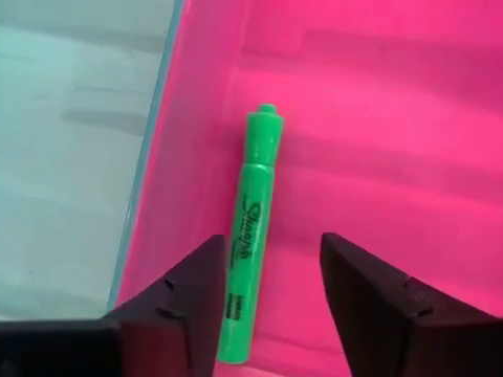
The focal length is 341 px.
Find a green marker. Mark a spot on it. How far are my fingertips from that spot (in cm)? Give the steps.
Where the fingertips would meet: at (276, 248), depth ≈ 10.9 cm
Green marker: at (248, 233), depth ≈ 15.4 cm
Forward = object depth - fingertip depth = 15.4 - 10.9 = 4.5 cm
Right of the fingertips ≈ -0.9 cm
Down from the fingertips ≈ 0.1 cm
Distance = sqrt(forward^2 + right^2 + down^2) = sqrt(4.5^2 + (-0.9)^2 + 0.1^2) = 4.6 cm
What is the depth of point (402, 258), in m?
0.167
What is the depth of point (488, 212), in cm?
16.5
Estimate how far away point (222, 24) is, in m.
0.173
